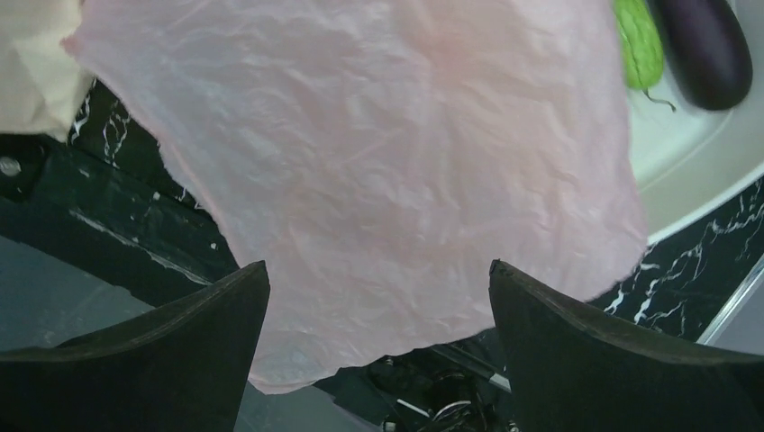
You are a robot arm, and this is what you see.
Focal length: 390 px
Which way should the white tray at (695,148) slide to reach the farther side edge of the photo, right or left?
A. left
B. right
A.
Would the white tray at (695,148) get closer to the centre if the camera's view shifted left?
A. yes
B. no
B.
